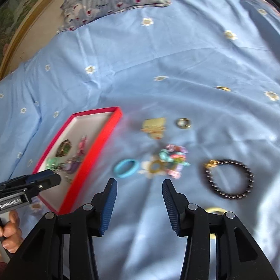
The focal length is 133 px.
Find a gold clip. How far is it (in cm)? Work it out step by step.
Pixel: (155, 127)
Opposite edges: (152, 138), (153, 118)
Size in the image = √((153 − 152)² + (138 − 118)²) = 20 px
Real size ≈ 3.7 cm
Distance from the camera = focal length × real size ÷ size in the image = 133 × 3.7 ÷ 20 = 24.6 cm
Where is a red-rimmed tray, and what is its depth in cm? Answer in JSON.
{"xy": [101, 148], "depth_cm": 27.9}
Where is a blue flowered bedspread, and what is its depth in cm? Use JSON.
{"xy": [178, 64], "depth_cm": 36.3}
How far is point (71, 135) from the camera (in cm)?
38.3
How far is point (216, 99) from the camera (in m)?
0.224
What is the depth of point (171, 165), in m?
0.188
